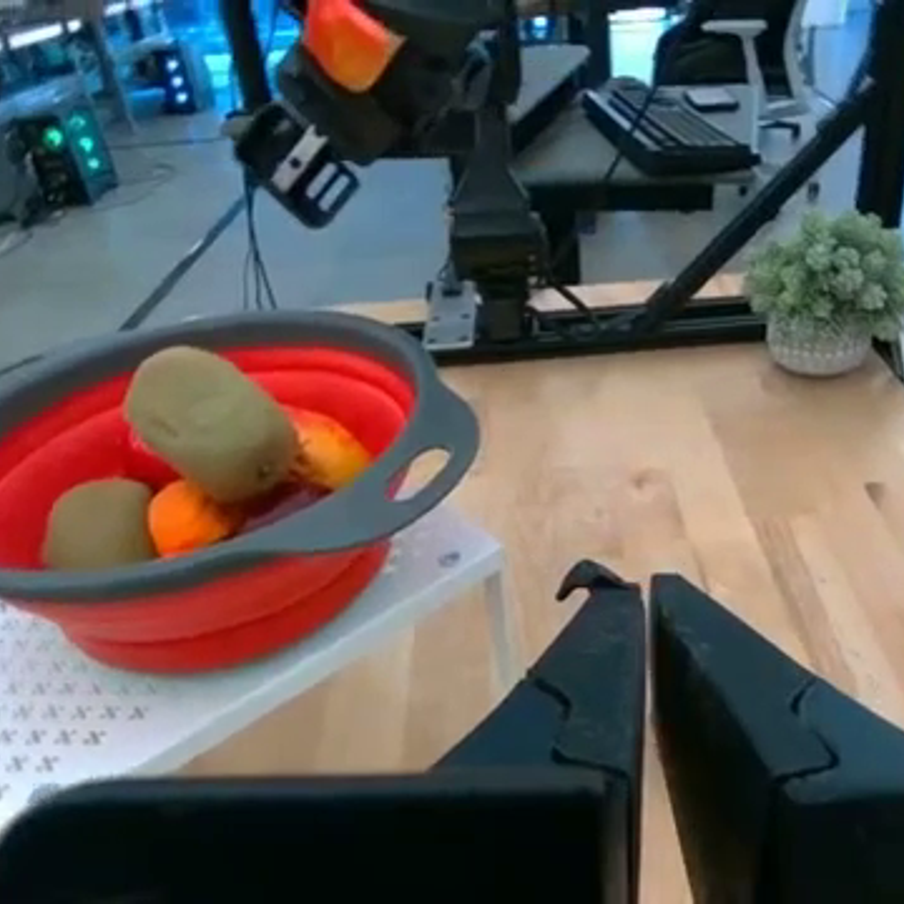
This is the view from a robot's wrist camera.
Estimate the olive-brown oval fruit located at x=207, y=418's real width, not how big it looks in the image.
0.042 m.

